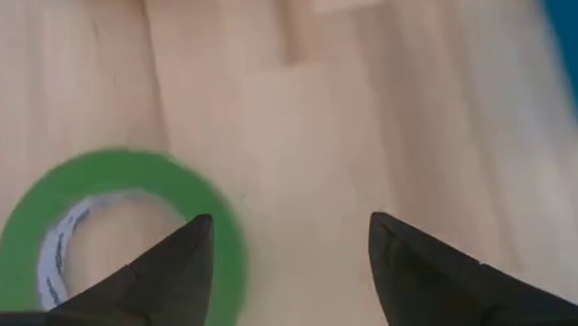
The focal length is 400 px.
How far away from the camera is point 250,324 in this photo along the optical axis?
203mm

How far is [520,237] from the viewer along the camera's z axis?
0.695ft

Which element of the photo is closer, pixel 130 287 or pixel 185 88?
pixel 130 287

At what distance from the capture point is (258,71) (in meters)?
0.22

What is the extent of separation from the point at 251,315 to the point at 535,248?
0.15 metres

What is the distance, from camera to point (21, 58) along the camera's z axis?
21.9cm

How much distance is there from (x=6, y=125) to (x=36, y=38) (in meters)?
0.05

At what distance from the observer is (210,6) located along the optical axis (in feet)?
0.74

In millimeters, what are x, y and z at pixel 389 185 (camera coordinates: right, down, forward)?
(52, 12, 213)

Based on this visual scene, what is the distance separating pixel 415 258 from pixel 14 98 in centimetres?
23.3

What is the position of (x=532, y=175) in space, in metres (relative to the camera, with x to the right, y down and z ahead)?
(0.125, 0.007, 0.216)

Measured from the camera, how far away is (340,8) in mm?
226

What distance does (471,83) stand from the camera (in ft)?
0.73

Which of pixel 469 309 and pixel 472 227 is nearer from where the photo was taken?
pixel 469 309

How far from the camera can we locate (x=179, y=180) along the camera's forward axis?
19.1 cm

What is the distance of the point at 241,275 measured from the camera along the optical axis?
0.615ft

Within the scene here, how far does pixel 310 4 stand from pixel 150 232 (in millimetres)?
153

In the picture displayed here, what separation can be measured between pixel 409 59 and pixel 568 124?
3.49 inches

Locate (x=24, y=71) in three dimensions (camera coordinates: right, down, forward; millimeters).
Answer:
(-153, -53, 218)

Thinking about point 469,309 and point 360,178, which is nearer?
point 469,309

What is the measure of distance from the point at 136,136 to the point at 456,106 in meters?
0.17
